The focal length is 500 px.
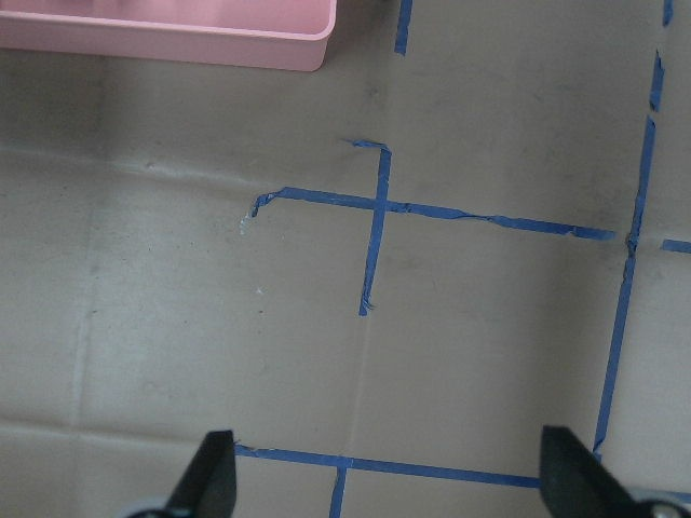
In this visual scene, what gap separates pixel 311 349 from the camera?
0.459 meters

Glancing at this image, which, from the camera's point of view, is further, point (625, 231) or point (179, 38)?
point (625, 231)

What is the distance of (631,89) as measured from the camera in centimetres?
45.5

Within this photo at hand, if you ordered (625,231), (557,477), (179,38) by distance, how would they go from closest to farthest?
(557,477), (179,38), (625,231)

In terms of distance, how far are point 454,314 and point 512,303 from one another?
5.5 cm

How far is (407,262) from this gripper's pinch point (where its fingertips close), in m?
0.305

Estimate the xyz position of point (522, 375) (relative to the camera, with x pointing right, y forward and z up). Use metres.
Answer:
(0.163, 0.469, -0.108)

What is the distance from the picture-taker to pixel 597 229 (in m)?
0.462

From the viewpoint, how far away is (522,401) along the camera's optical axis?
0.471 meters

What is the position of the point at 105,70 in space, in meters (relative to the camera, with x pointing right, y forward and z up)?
(-0.211, 0.435, 0.164)

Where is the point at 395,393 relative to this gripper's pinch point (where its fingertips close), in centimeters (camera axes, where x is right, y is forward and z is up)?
(3.3, 30.5, -6.7)

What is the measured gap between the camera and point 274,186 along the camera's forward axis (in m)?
0.448

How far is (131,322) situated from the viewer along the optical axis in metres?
0.451

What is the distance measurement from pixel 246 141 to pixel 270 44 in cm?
10.4

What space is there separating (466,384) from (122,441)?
1.053ft

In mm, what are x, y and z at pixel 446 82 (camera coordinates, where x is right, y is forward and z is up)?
(88, 448, 158)

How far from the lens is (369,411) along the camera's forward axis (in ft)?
1.528

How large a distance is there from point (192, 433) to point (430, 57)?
402mm

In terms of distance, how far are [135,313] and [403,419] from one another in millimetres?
263

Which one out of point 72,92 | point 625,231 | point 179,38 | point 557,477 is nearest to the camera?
point 557,477

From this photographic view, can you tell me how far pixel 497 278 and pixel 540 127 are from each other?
0.142m

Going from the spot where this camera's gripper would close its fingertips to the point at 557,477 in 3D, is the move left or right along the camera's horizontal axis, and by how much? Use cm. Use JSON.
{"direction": "right", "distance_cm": 4.4}

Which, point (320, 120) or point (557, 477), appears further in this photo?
point (320, 120)

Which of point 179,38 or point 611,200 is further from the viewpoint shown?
point 611,200

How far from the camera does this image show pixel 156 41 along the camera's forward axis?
0.371 meters

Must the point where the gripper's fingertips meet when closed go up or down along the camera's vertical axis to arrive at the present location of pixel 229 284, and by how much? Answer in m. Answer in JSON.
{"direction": "up", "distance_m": 0.035}

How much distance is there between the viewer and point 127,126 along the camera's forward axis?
0.439 meters
